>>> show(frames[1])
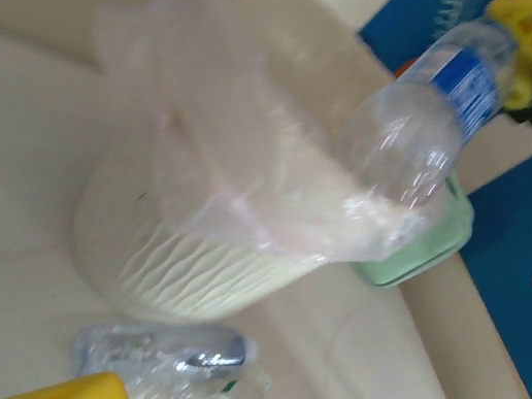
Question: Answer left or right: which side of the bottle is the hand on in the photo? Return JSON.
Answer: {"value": "left"}

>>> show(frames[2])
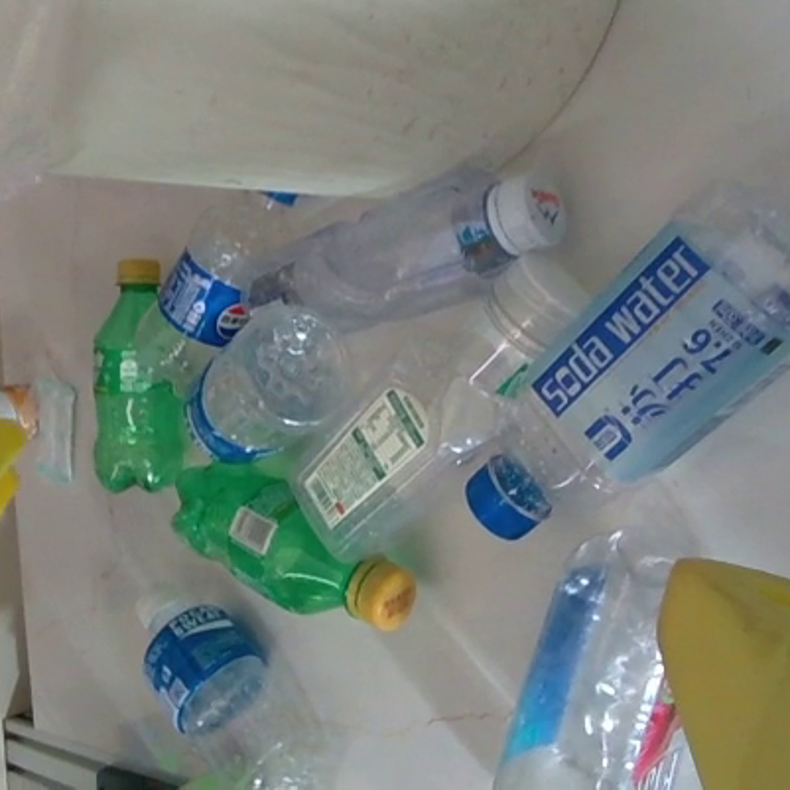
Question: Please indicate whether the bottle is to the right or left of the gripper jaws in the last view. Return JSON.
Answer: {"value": "left"}

